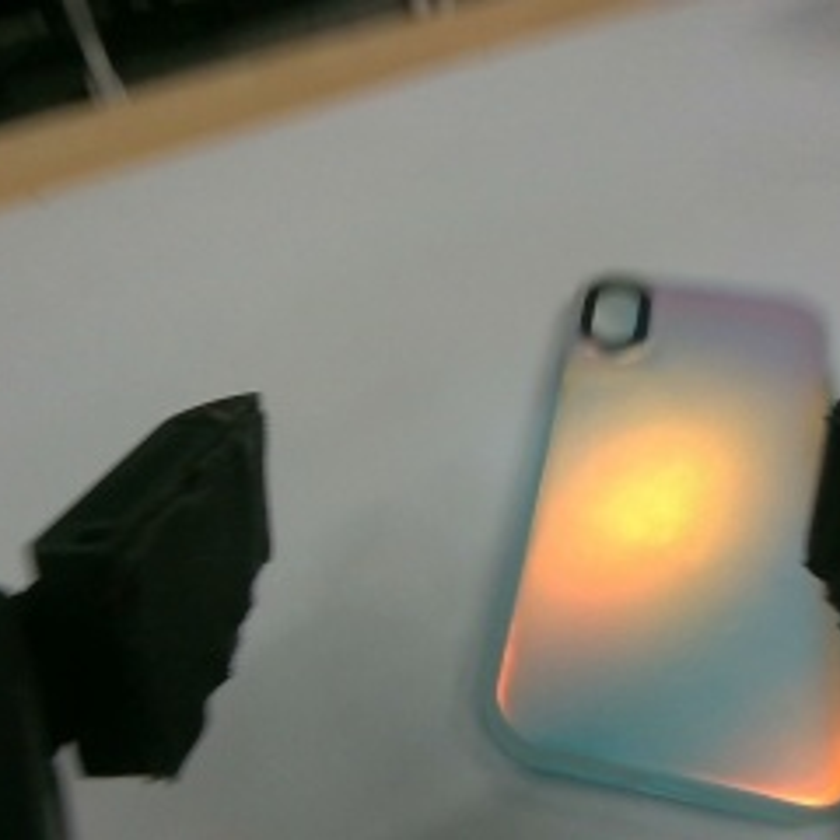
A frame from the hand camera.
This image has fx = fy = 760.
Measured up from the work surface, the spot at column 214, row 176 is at 0.0 centimetres.
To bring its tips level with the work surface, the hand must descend 7.2 centimetres.
